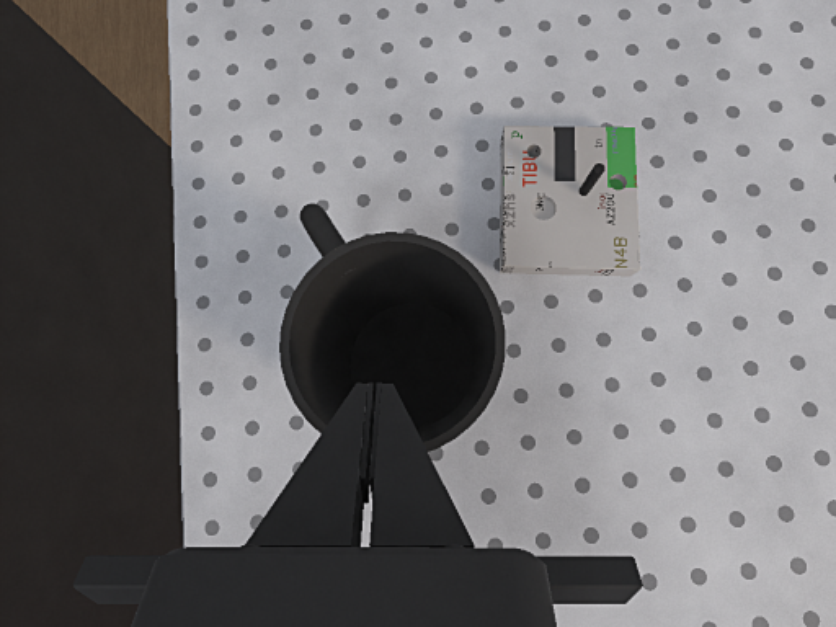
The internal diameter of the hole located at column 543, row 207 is 1.3 centimeters.
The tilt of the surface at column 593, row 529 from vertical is 90°.
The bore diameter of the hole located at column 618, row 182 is 0.9 centimeters.
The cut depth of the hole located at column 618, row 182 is 0.5 centimeters.
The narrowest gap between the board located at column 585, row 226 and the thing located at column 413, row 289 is 3.2 centimeters.
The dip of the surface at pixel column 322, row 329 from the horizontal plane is 90°.
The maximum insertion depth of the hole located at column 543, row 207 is 0.4 centimeters.
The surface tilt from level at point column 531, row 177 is 0°.
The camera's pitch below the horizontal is 80°.
